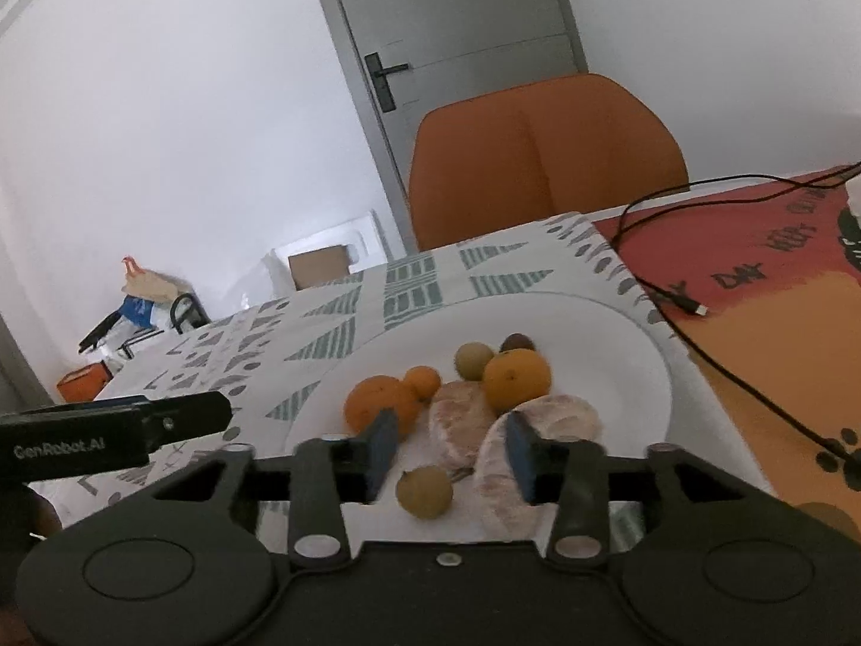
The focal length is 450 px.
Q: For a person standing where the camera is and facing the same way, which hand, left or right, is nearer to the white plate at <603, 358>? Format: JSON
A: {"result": "right"}
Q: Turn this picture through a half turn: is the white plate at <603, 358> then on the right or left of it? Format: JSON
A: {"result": "left"}
